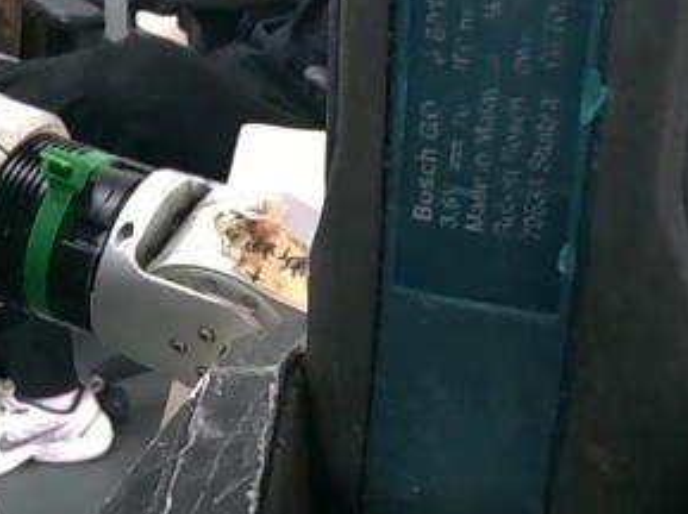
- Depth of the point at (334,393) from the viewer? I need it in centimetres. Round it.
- about 8 centimetres
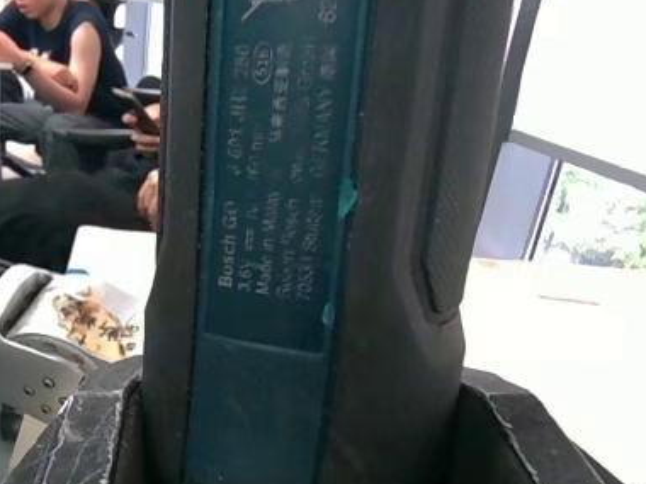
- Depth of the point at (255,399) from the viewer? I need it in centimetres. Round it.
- about 7 centimetres
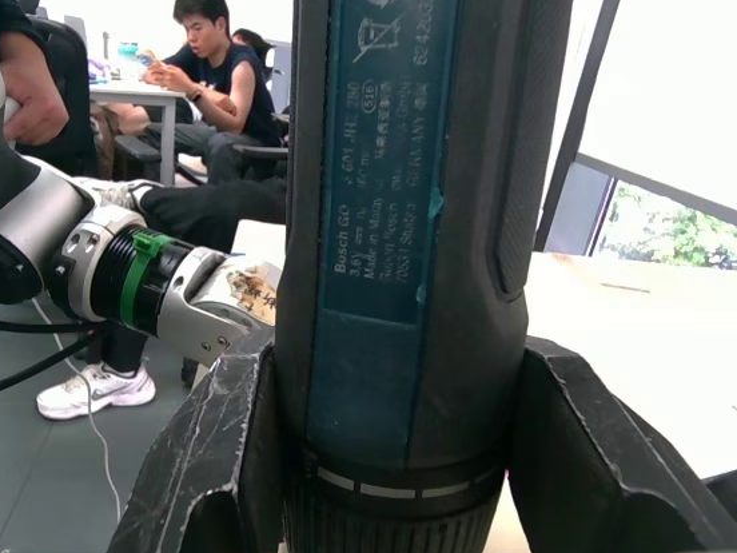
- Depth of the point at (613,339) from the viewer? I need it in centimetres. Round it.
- about 46 centimetres
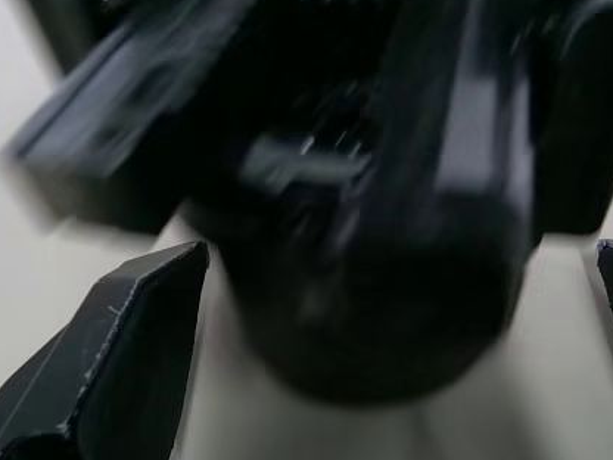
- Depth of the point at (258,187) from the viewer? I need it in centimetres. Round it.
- about 6 centimetres
